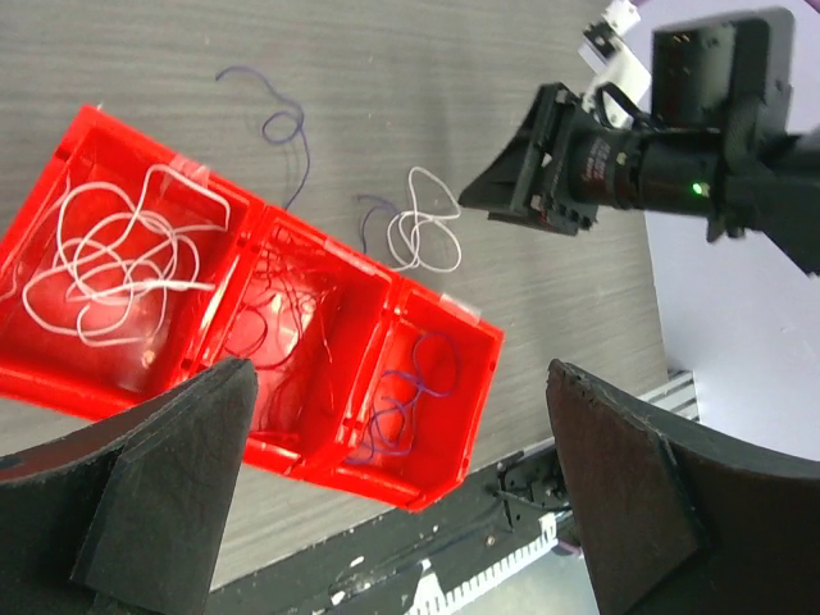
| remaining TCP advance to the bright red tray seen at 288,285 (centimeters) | 21.4 |
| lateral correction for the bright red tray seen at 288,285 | left |
